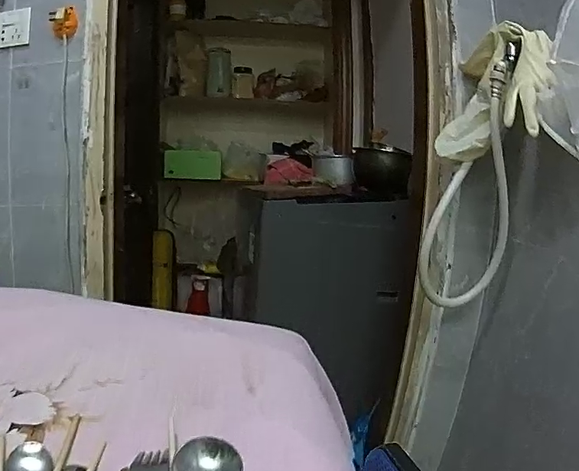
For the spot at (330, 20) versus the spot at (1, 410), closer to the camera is the spot at (1, 410).
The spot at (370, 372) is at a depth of one hundred forty centimetres.
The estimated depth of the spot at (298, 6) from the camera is two hundred nine centimetres.
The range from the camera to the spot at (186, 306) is two hundred four centimetres.
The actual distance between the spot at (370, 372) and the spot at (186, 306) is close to ninety-seven centimetres.
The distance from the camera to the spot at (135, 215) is one hundred sixty-two centimetres.
